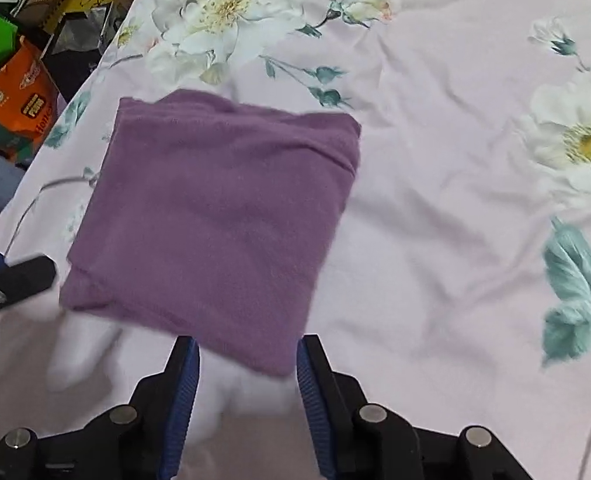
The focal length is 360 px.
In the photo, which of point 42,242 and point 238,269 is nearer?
point 238,269

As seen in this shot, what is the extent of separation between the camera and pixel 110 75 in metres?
0.336

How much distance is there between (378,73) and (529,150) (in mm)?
147

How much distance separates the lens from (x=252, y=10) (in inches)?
12.70

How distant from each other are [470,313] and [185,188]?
0.216m

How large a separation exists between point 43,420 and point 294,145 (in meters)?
0.302

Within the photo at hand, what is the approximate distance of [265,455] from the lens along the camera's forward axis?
0.205 m

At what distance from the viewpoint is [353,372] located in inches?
8.75

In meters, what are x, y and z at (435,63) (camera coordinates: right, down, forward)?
(0.134, -0.162, 0.288)

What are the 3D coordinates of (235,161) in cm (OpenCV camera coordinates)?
(-4.1, -5.5, 24.3)

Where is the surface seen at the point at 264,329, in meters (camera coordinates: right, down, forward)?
(-0.018, 0.054, 0.211)

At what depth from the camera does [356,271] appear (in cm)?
24.6

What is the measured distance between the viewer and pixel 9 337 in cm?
26.1

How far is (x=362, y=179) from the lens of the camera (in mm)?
264

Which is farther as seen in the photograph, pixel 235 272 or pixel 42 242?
pixel 42 242

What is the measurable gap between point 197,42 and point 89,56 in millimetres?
531

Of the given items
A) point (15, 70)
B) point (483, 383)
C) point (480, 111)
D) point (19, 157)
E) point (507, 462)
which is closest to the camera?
point (507, 462)

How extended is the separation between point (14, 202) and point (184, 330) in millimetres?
316

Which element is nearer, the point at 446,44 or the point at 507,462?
the point at 507,462

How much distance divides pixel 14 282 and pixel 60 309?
0.170 m

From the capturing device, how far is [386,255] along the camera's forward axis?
0.802 ft

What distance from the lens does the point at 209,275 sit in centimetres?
22.4

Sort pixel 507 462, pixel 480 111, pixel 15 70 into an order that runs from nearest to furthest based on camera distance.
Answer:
pixel 507 462 < pixel 480 111 < pixel 15 70
